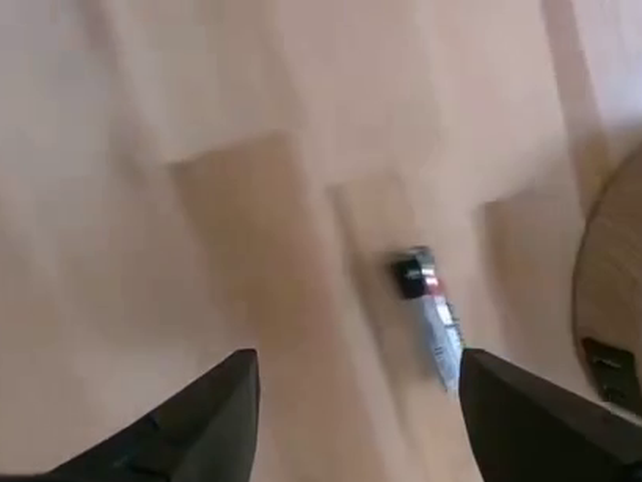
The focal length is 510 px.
(1) In this image, how far are the gripper's fingertips from the silver Energizer battery?
1: 12.1cm
2: 7.7cm
Solution: 2: 7.7cm
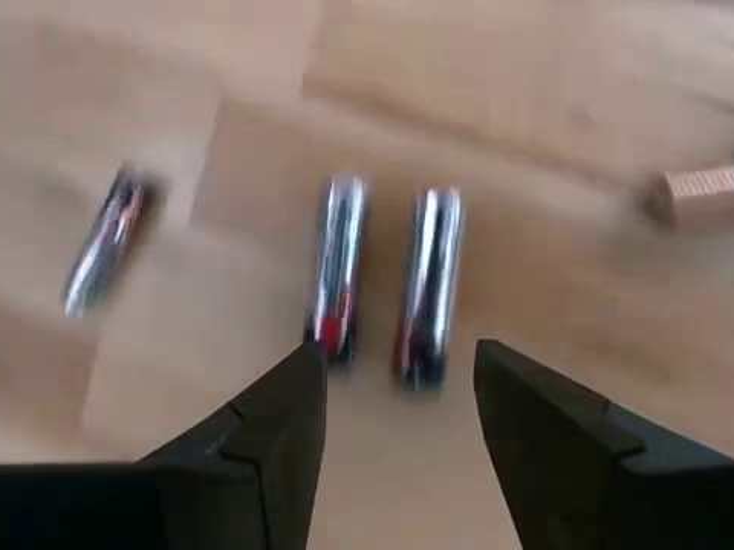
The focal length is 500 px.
(2) In this image, how far are the gripper's fingertips from the silver Energizer battery at (424, 318)?
1: 1.4cm
2: 2.6cm
Solution: 2: 2.6cm
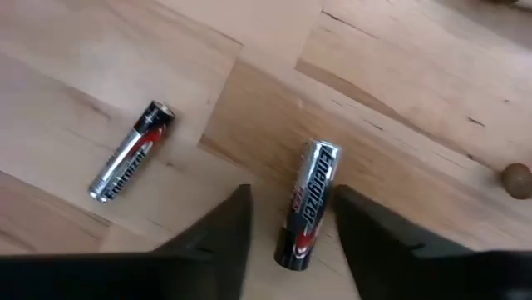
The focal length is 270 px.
(3) In this image, how far are the gripper's fingertips from the silver Energizer battery at (146, 132)?
1: 19.3cm
2: 34.3cm
3: 10.9cm
4: 6.1cm
Solution: 4: 6.1cm
